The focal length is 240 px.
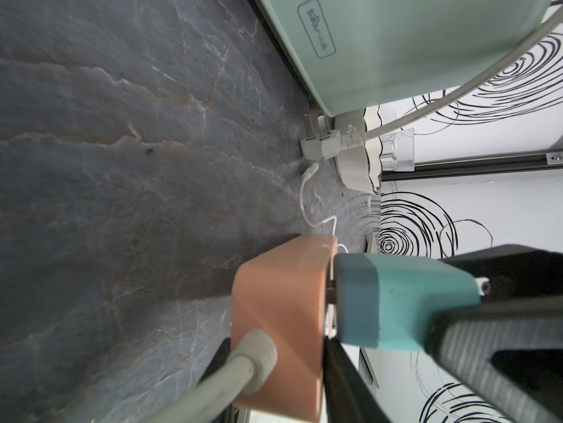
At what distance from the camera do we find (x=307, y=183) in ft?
0.79

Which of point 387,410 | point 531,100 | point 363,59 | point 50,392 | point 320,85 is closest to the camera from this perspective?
point 50,392

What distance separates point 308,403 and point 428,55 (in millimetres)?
202

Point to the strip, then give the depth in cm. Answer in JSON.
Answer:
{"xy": [279, 322], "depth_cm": 7.8}

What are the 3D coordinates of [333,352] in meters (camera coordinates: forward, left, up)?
(0.082, -0.018, -0.046)

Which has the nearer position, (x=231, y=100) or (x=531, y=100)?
(x=231, y=100)

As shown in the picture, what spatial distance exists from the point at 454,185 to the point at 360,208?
16.72 inches

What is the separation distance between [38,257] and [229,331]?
0.10 meters

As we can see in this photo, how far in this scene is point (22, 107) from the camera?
0.07 meters

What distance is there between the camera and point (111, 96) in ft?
0.28

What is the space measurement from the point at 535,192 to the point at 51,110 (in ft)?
2.96

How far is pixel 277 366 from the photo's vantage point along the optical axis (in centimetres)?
7.8

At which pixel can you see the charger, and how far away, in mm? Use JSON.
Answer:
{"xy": [399, 300], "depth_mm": 80}

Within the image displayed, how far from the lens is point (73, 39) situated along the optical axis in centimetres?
7.7

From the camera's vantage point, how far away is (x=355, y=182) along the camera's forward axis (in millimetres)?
325

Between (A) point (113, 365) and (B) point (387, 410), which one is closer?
(A) point (113, 365)

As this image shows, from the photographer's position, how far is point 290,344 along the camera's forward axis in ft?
0.26

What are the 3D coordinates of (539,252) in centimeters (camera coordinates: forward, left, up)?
(11.7, -12.6, -1.9)

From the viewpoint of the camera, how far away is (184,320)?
0.363ft
